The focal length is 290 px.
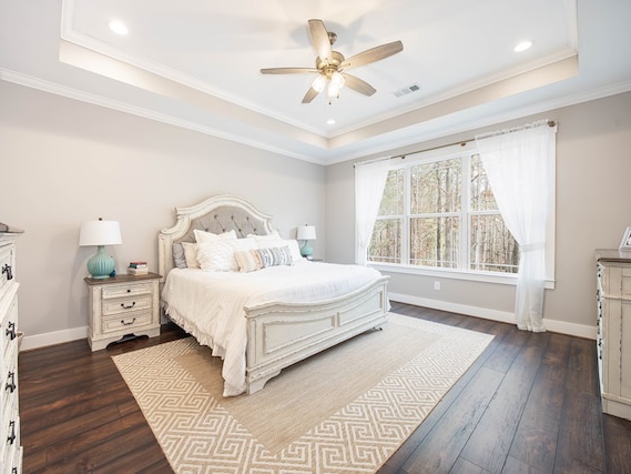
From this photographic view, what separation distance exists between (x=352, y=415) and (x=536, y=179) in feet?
11.0

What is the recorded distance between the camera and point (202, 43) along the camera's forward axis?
2.53 meters

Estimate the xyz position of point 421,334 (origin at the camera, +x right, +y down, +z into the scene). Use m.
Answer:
(1.19, 1.10, 3.26)

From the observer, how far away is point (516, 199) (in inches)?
140

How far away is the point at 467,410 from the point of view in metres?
1.96

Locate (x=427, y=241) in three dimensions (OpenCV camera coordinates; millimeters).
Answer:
(1732, 69, 4529)

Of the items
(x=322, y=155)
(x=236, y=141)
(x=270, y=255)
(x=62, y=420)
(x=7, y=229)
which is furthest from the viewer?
(x=322, y=155)

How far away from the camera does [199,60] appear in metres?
2.78

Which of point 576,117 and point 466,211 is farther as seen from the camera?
point 466,211

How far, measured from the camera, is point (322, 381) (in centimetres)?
227

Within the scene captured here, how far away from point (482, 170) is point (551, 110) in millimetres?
906

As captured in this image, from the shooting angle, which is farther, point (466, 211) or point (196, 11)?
point (466, 211)

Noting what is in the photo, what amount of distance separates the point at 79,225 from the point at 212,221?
1.46 metres

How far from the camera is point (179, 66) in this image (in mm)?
2871

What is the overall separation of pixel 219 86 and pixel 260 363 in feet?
9.92

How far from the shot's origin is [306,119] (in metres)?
4.27

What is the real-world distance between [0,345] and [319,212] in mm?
5022

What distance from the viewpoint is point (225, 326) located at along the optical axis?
7.13ft

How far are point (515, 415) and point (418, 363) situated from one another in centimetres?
77

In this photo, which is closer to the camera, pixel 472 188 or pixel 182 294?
pixel 182 294

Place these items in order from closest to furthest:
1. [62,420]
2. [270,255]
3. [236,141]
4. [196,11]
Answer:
[62,420] → [196,11] → [270,255] → [236,141]

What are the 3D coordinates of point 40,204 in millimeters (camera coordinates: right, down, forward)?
(-2728, -318, 2707)

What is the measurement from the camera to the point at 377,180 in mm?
4922
